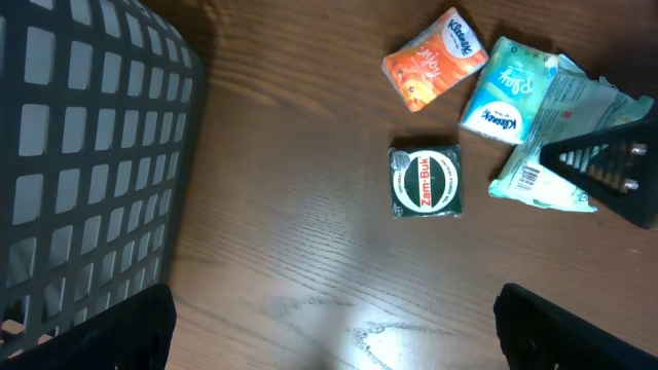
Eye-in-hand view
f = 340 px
If I poke the orange Kleenex pack on its left side, will it slide toward the centre of the photo?
a. yes b. no
Answer: b
To push the orange Kleenex pack off the farther of the photo's left and right edges, which side of it do I poke, left or right?
a. left b. right
Answer: b
